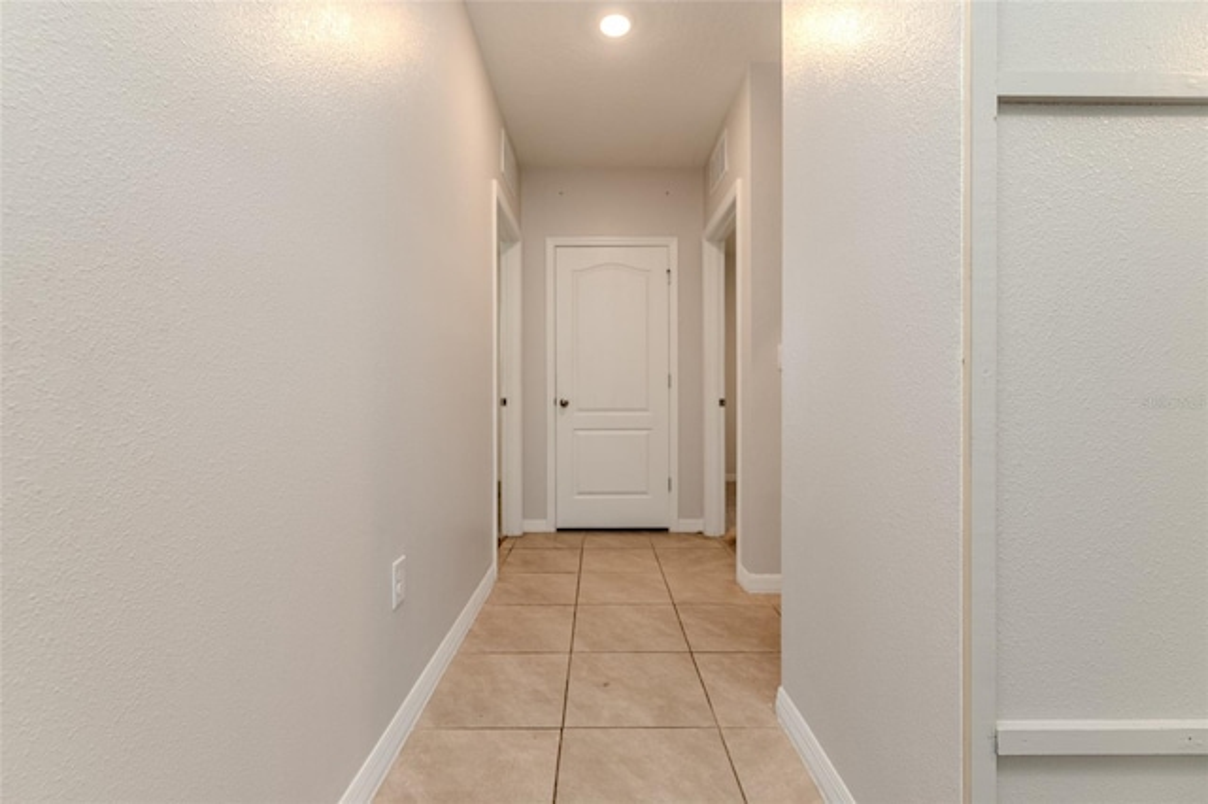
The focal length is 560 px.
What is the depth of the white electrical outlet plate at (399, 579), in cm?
144.1
